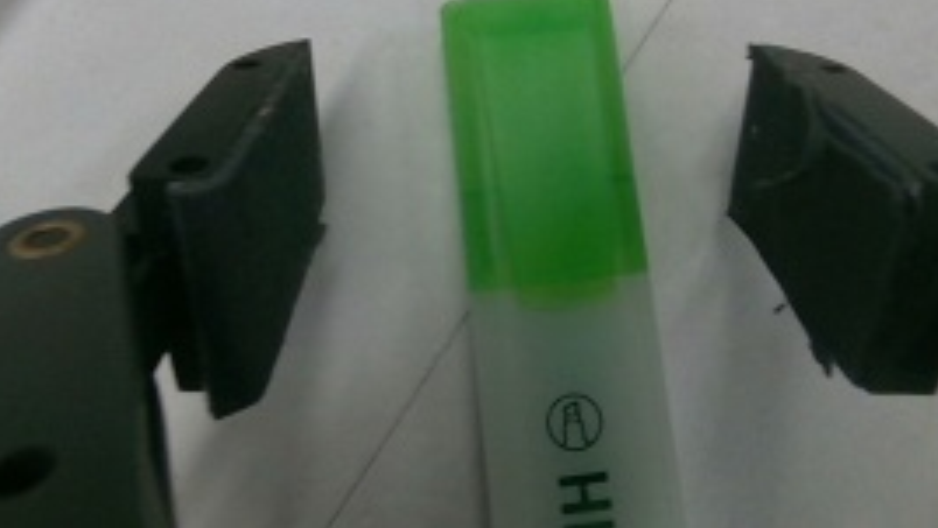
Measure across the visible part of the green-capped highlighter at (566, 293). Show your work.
Real span ~ 2.3 cm
Edge pixels: (472, 305), (650, 284)
Apparent span = sqrt((650 - 472)**2 + (305 - 284)**2) = 179 px
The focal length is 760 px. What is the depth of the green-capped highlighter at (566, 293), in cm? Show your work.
Depth = focal length * real span / apparent span = 760 * 2.3 / 179 = 9.8 cm
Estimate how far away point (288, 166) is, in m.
0.09
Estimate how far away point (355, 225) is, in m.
0.11
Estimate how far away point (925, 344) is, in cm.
7.5
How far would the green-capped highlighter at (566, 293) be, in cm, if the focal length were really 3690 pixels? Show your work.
Depth = focal length * real span / apparent span = 3690 * 2.3 / 179 = 47.4 cm
